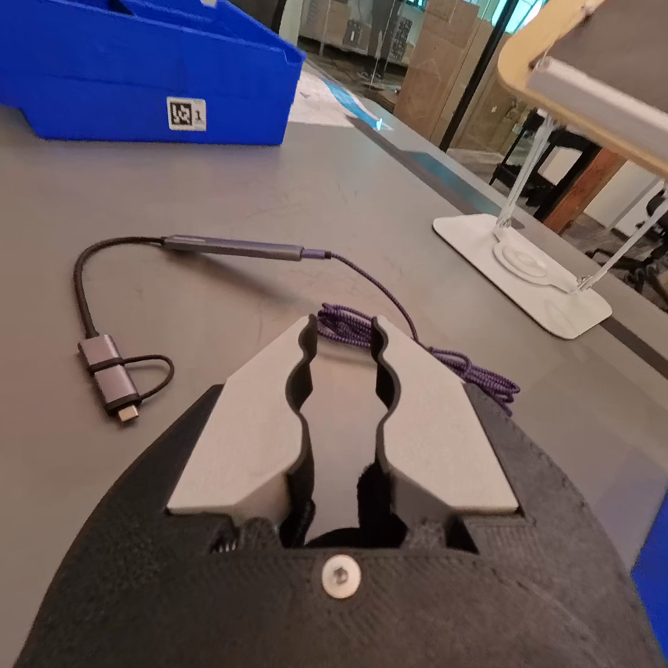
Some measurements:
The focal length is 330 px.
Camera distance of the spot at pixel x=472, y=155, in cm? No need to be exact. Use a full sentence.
The distance between the lens and the spot at pixel x=472, y=155 is 357 cm.
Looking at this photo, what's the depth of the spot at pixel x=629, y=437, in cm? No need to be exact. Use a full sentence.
Relative to the camera, the spot at pixel x=629, y=437 sits at a depth of 27 cm.
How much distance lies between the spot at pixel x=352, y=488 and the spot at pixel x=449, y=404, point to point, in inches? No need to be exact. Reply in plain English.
Straight-line distance, the spot at pixel x=352, y=488 to the spot at pixel x=449, y=404: 5 in.
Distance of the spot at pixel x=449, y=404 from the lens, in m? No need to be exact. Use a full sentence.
The spot at pixel x=449, y=404 is at a depth of 0.08 m.
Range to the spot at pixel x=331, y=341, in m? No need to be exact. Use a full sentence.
Relative to the camera, the spot at pixel x=331, y=341 sits at a depth of 0.25 m.
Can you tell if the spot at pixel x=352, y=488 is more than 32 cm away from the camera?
No
